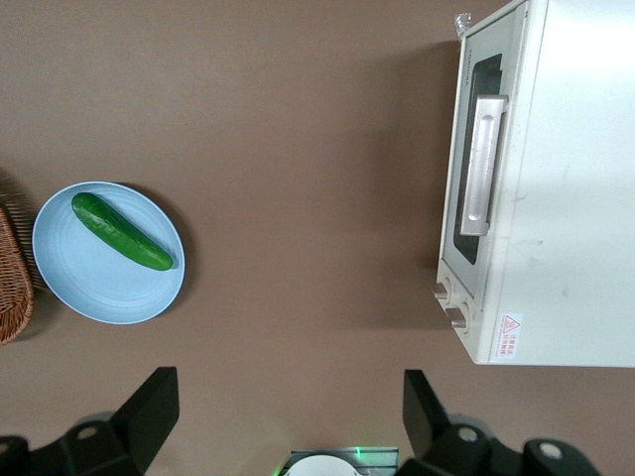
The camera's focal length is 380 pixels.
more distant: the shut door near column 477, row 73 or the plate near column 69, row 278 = the plate
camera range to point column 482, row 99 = 34.5 cm
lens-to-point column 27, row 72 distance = 50.8 cm
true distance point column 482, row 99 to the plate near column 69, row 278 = 61.4 cm
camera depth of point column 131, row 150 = 53.8 cm
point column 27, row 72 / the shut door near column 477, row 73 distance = 58.0 cm
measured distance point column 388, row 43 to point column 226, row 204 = 31.4 cm
